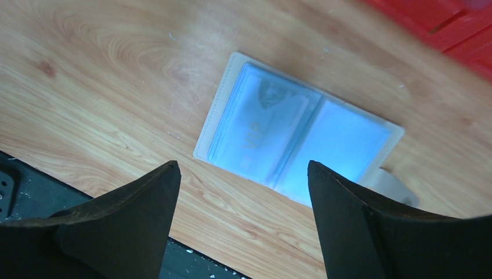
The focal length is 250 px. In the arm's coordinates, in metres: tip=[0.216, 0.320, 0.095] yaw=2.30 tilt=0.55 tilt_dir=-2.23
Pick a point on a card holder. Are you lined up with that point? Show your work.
Card holder: at (279, 124)
Where the gripper would land: (247, 130)
Gap right in the picture: about 0.028 m
Gap up in the picture: about 0.006 m
Picture right, in the arm's axes = (cos(yaw), sin(yaw)) = (cos(2.30), sin(2.30)) = (-0.666, 0.746)
Picture up, in the arm's axes = (-sin(yaw), cos(yaw)) = (-0.746, -0.666)
Move = gap right * picture right + gap up * picture up = 0.028 * (-0.666, 0.746) + 0.006 * (-0.746, -0.666) = (-0.023, 0.017) m
New position = tip + move = (0.216, 0.320) + (-0.023, 0.017) = (0.193, 0.337) m
Length of the move = sqrt((-0.023)^2 + 0.017^2) = 0.029 m
Lined up (within 0.02 m)? 0.029 >= 0.02, so no
